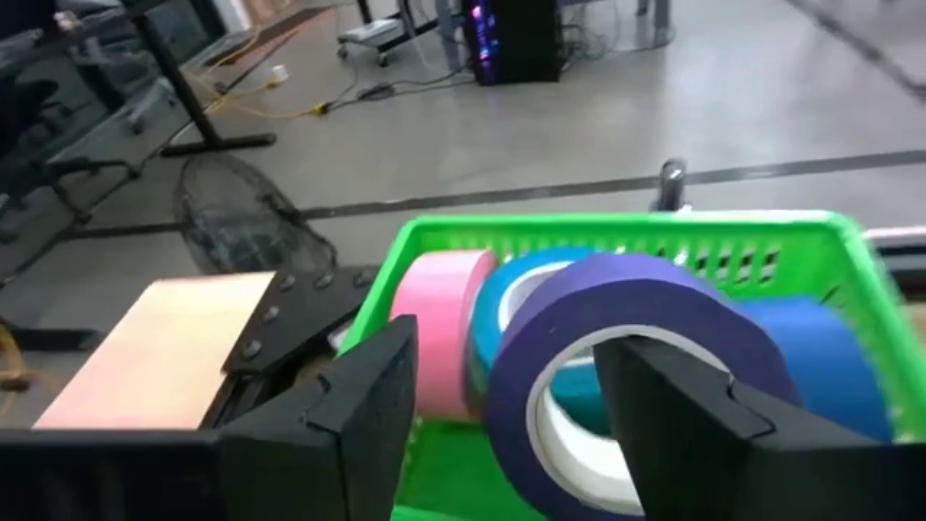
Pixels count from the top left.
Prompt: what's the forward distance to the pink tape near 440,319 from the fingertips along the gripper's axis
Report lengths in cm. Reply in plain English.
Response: The pink tape near 440,319 lies ahead of the gripper tips, along the gripper axis, by 3.3 cm.

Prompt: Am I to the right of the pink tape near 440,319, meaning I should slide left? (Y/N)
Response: Y

